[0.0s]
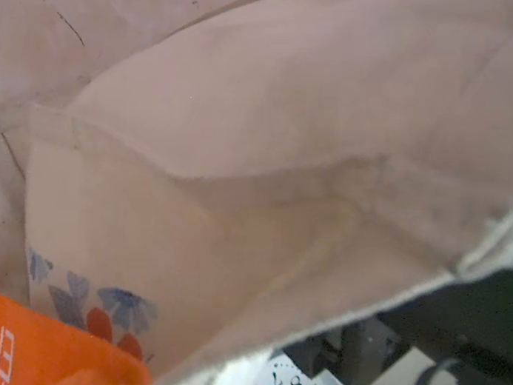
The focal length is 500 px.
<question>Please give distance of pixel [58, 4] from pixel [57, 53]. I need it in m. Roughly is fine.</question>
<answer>0.03</answer>
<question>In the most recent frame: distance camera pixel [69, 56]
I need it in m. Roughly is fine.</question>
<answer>0.28</answer>
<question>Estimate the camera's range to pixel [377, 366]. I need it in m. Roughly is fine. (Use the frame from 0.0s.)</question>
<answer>0.19</answer>
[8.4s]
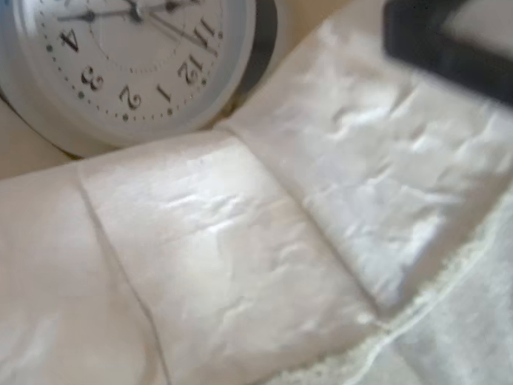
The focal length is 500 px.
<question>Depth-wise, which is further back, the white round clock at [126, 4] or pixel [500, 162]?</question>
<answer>white round clock at [126, 4]</answer>
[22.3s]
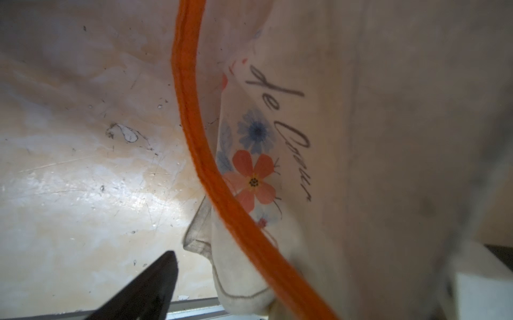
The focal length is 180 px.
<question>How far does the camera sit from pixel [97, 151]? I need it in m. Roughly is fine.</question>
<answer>0.14</answer>
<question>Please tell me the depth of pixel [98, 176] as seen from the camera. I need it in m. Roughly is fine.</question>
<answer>0.15</answer>
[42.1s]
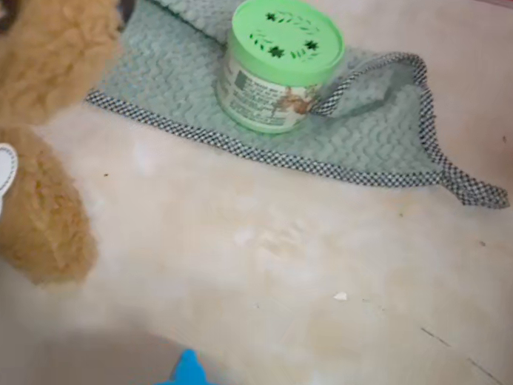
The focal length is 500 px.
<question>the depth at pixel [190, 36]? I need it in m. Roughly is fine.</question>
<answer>0.36</answer>
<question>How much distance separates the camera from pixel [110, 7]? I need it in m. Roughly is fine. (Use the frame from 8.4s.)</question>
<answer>0.19</answer>
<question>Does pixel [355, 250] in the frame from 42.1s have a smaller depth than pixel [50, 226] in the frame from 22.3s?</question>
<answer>No.</answer>
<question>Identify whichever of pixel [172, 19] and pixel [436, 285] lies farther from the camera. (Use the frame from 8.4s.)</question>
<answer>pixel [172, 19]</answer>
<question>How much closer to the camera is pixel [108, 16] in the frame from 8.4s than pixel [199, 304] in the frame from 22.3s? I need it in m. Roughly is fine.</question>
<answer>0.05</answer>
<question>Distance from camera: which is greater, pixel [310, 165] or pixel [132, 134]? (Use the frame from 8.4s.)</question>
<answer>pixel [132, 134]</answer>
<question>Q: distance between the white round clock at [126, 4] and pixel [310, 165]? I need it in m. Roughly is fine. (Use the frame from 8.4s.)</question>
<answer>0.10</answer>
